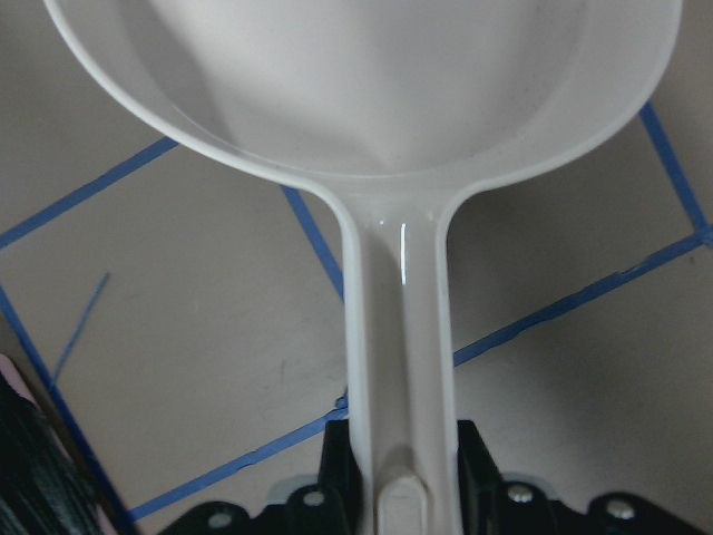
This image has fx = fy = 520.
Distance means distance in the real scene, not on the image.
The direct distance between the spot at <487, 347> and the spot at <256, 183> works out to 20.3 cm.
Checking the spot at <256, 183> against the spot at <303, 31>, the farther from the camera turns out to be the spot at <256, 183>.
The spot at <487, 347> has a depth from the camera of 37.1 cm.
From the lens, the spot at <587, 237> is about 35.9 cm away.
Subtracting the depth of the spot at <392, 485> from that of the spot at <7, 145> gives 24.3 cm.
